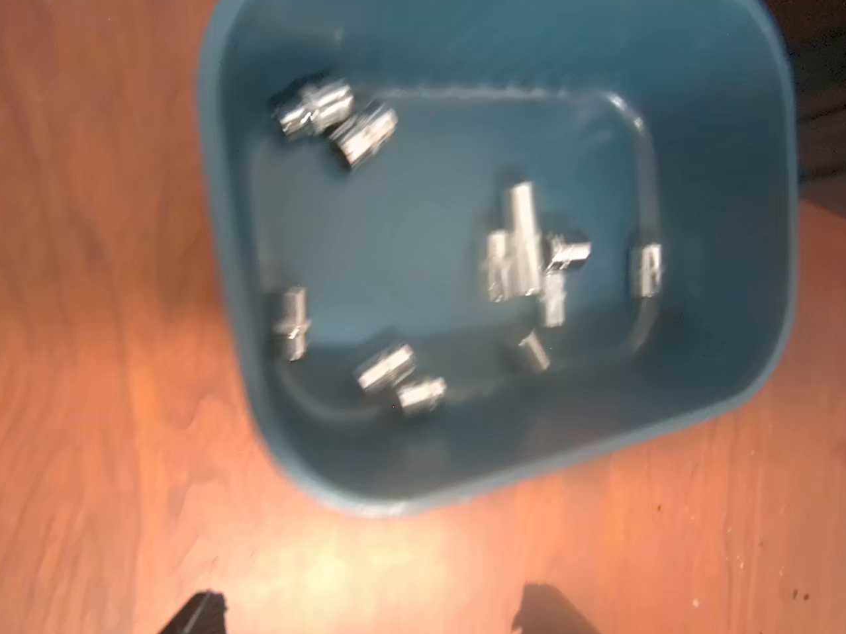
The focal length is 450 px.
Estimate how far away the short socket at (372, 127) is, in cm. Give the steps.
True span ≈ 3.2 cm
Opposite edges: (336, 154), (395, 112)
Apparent span = √((395 - 336)² + (154 - 112)²) = 72 px
Depth = focal length × true span / apparent span = 450 × 3.2 / 72 = 20.0 cm
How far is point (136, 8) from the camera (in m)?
0.169
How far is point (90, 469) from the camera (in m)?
0.176
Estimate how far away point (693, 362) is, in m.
0.246
